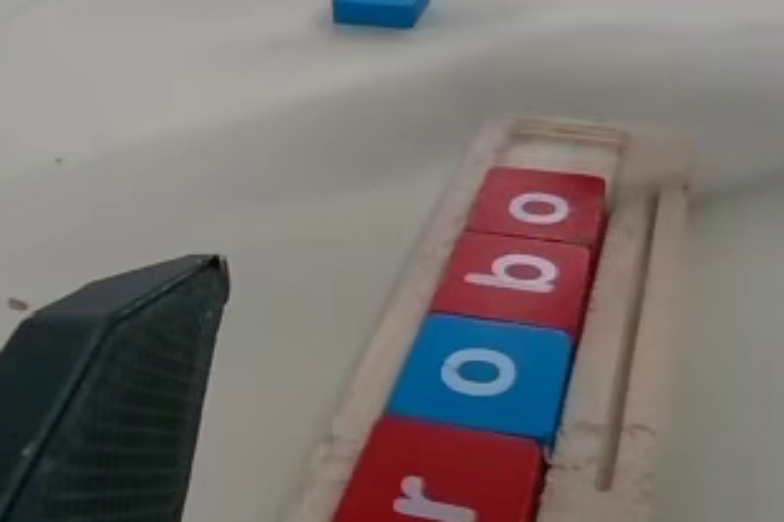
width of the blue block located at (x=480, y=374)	3.2 cm
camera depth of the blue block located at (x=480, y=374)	19.7 cm
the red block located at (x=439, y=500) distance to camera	17.0 cm
